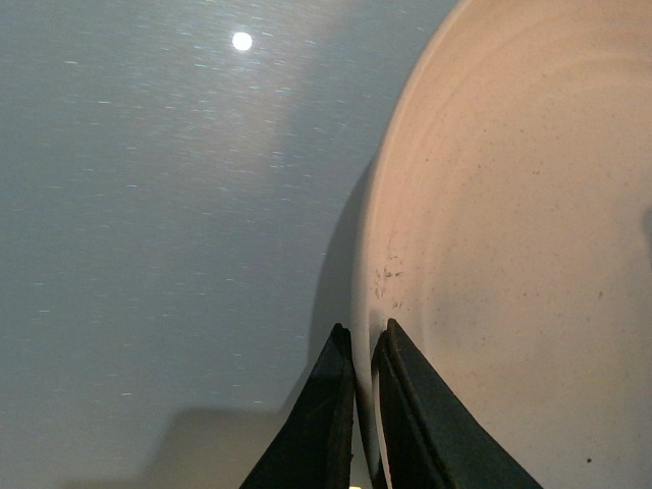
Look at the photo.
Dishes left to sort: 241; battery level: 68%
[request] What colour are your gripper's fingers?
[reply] They are black.
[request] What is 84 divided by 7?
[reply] It is 12
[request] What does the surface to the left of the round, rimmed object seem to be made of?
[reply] It seems to be made of brushed metal.
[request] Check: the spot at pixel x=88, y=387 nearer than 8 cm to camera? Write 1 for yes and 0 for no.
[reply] 0
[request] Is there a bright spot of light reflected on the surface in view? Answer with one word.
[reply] Yes
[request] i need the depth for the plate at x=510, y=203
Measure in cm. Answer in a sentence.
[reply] I'd say 11.8 cm.
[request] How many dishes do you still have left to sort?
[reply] 241 dishes
